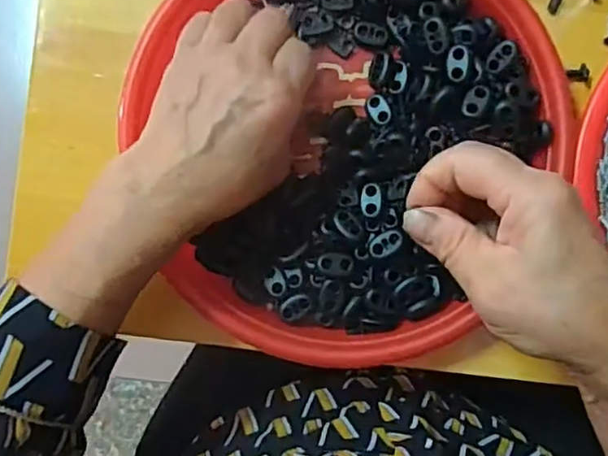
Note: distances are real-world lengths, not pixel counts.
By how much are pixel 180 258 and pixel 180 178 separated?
0.070 metres

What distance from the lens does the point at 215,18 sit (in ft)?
1.079

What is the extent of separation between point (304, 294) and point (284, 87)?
0.116 metres

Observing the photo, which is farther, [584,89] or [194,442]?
[194,442]

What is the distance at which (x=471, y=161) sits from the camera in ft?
0.872

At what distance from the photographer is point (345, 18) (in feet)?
1.192

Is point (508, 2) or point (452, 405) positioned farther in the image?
point (452, 405)

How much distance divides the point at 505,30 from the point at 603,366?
0.193 meters

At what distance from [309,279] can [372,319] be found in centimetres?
4.2

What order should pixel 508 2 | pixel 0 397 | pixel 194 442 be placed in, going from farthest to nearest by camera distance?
pixel 194 442 > pixel 508 2 > pixel 0 397

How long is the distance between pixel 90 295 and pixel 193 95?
0.341ft

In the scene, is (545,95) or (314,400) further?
(314,400)

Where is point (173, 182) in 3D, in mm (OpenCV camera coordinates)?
(-59, -21, 300)

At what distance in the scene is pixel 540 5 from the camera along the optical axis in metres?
0.361

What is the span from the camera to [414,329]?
346 millimetres

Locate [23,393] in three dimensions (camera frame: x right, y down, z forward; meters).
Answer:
(-0.124, 0.075, 0.297)

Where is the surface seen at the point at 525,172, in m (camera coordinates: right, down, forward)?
(0.090, -0.022, 0.252)

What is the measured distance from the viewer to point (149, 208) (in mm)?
301

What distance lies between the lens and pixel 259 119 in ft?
0.989

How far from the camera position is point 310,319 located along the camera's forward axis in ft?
1.181

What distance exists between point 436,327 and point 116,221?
0.564ft

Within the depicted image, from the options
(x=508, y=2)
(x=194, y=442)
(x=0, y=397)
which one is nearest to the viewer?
(x=0, y=397)

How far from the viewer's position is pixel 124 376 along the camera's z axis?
0.885 m
